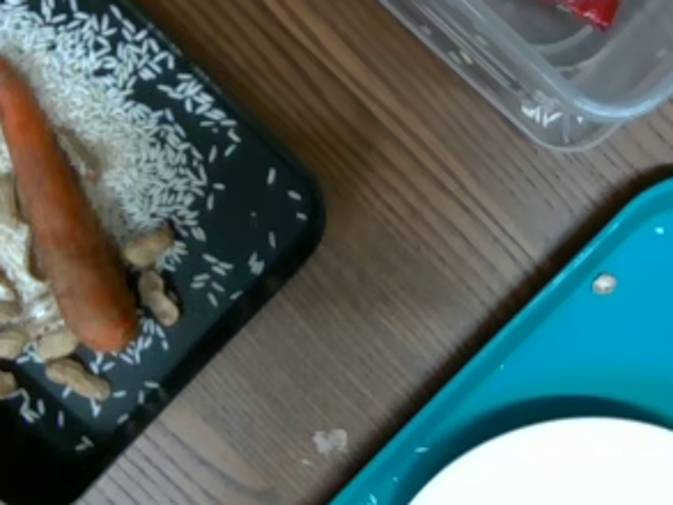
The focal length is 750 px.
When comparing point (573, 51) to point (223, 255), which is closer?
point (573, 51)

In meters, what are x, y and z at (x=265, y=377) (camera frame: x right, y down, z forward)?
(-0.031, 0.056, 0.332)

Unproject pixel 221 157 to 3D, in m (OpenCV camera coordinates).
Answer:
(-0.048, -0.040, 0.318)

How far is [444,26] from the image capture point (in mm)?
304

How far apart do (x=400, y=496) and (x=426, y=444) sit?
0.028m

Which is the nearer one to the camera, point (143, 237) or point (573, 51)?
point (573, 51)

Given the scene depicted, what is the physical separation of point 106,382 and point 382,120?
16.8 centimetres

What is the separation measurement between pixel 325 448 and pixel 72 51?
0.657 ft

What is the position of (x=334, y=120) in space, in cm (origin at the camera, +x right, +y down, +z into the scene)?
(-0.1, -5.5, 31.6)

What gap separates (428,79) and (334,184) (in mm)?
58

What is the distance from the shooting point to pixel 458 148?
1.025 feet

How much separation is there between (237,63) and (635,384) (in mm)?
217

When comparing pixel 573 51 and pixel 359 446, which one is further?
pixel 359 446

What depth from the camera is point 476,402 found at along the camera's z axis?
0.321 m

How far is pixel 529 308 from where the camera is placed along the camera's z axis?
0.996 ft

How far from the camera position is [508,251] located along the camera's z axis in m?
0.315

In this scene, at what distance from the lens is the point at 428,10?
0.304 m

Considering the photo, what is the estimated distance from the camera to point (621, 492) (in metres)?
0.313

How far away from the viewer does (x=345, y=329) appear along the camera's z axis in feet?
1.069

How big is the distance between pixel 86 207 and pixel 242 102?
0.257 feet

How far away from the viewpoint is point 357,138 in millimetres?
316
